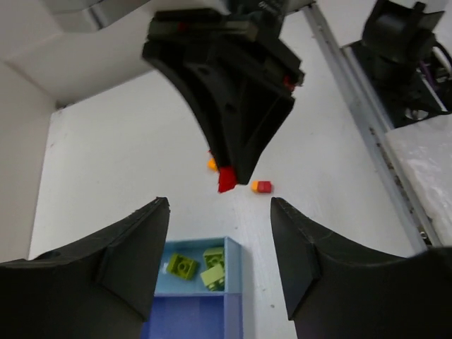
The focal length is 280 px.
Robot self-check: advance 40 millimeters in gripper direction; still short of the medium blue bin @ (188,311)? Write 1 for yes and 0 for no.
0
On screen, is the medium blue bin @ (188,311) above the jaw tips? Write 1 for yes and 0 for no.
0
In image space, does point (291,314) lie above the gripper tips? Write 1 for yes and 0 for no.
0
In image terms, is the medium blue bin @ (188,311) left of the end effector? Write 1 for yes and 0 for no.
1
